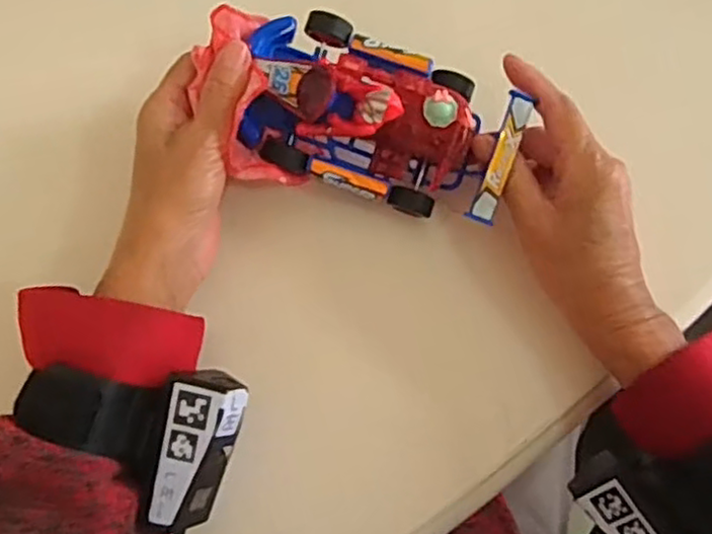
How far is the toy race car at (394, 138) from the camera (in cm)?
35.3
